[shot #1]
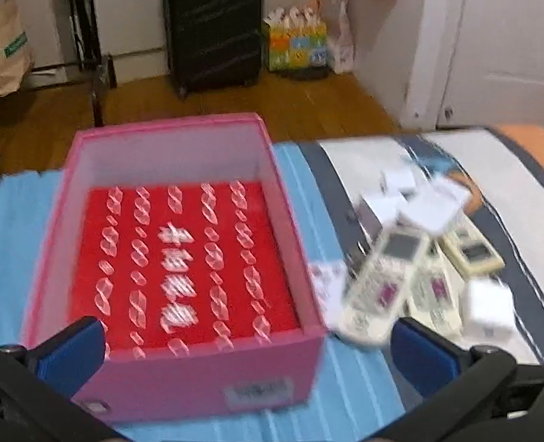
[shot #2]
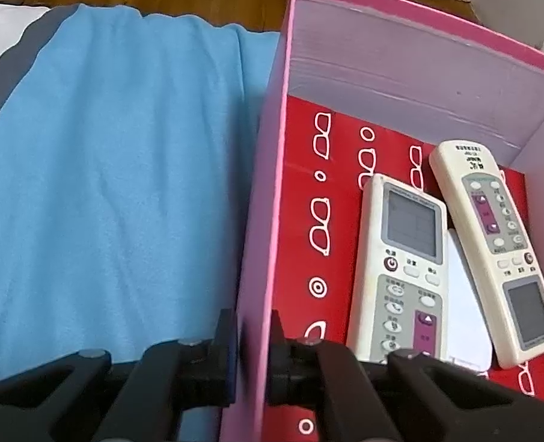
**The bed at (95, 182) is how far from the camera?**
248 mm

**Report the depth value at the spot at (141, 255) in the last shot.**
233 mm

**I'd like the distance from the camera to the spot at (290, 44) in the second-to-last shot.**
1770 mm

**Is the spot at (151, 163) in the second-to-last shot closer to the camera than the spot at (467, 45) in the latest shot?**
nope

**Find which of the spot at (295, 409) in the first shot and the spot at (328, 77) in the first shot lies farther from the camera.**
the spot at (328, 77) in the first shot

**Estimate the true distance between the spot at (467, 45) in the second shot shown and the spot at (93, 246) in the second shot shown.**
247 mm

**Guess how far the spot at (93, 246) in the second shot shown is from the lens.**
228 mm

